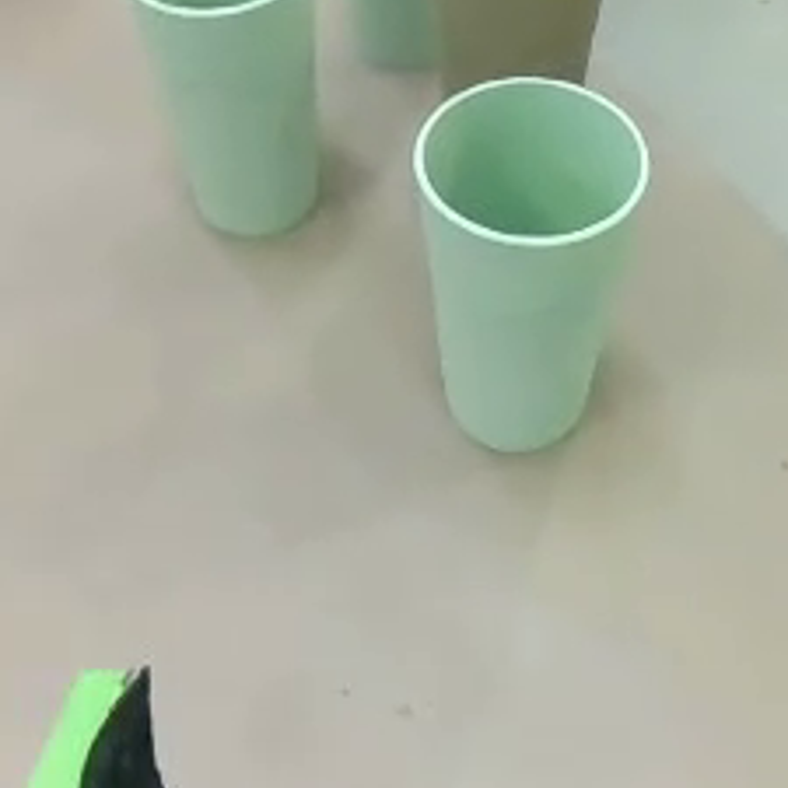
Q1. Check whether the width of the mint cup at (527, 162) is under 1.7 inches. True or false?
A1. False.

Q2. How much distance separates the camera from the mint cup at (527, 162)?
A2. I'd estimate 20.3 inches.

